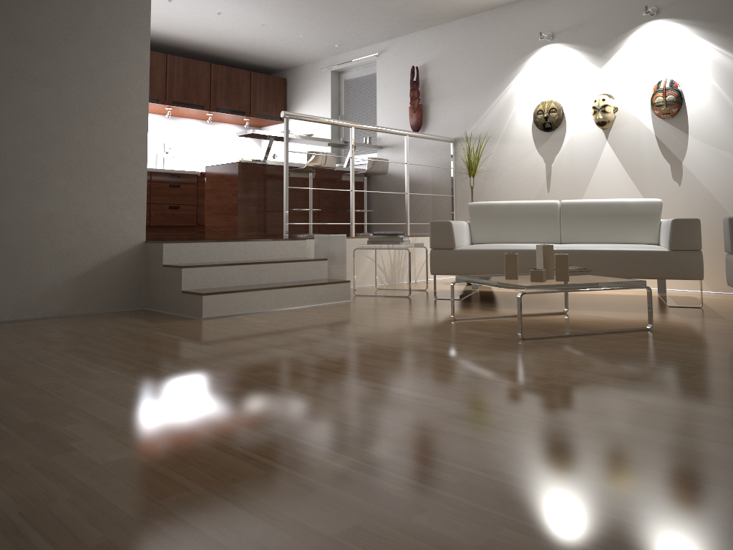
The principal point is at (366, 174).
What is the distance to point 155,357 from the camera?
8.49 feet

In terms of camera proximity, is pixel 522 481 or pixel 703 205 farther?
pixel 703 205

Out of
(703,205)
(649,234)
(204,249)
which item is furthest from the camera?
(703,205)

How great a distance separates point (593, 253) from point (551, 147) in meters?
2.01

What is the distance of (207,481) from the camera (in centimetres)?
131

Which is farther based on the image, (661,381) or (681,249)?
(681,249)

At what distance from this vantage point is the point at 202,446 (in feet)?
5.00

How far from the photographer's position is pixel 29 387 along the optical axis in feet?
6.94

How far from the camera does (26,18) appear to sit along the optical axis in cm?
381

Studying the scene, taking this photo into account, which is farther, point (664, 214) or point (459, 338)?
point (664, 214)

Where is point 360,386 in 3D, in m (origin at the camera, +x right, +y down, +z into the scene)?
(-0.02, 0.71, 2.10)

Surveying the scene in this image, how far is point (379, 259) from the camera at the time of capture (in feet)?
19.2

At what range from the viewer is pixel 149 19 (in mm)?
4378

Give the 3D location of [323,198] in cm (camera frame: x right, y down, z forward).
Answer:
(-49, 26, 710)

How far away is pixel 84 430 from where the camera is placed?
5.43 ft

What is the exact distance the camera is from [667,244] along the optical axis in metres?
4.07

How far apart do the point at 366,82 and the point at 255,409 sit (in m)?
6.49

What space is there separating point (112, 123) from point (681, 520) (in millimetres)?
3883

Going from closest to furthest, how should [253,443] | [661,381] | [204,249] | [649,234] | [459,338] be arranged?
[253,443] → [661,381] → [459,338] → [204,249] → [649,234]

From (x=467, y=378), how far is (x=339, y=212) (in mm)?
5120

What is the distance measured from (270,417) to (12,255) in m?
2.64

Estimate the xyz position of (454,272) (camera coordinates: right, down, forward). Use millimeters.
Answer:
(626, 698, 4473)

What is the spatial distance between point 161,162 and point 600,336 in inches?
247
